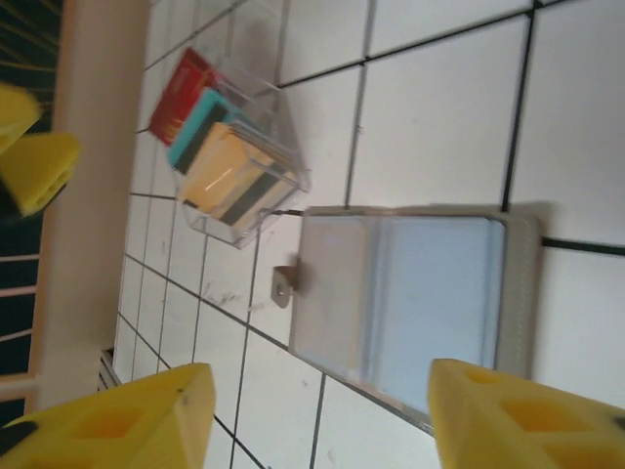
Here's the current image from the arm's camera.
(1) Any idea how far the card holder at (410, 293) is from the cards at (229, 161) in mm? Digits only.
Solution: 156
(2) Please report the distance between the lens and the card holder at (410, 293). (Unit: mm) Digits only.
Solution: 196
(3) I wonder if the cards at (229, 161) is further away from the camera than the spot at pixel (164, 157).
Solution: No
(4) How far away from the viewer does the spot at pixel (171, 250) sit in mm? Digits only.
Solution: 475
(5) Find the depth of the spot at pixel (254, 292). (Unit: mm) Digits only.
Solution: 323
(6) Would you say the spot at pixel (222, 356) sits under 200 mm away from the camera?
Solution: No
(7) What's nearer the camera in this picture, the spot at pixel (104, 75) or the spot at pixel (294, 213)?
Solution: spot at pixel (294, 213)
